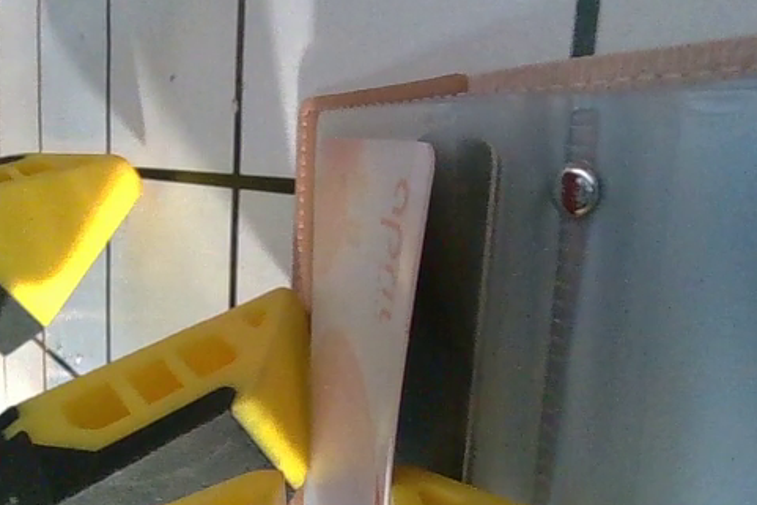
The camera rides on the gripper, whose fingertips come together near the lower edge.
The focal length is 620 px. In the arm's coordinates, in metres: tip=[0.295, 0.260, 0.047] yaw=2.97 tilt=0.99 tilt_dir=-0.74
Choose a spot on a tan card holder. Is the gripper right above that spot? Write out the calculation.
Tan card holder: pixel (387, 88)
Spot straight below the gripper: (368, 488)
Gap right in the picture ≈ -0.017 m (measured parallel to the ground, though from here the point appears right of the landing spot)
Gap up in the picture ≈ 0.071 m
Picture right, in the arm's axes = (cos(yaw), sin(yaw)) = (cos(2.97), sin(2.97)) = (-0.985, 0.171)
Picture up, in the arm's axes = (-sin(yaw), cos(yaw)) = (-0.171, -0.985)
Move = gap right * picture right + gap up * picture up = -0.017 * (-0.985, 0.171) + 0.071 * (-0.171, -0.985) = (0.005, -0.073) m
Goal = tip + move = (0.295, 0.260) + (0.005, -0.073) = (0.300, 0.187) m
Length of the move = sqrt(0.005^2 + (-0.073)^2) = 0.073 m
Lined up (within 0.02 m)? 0.073 >= 0.02, so no
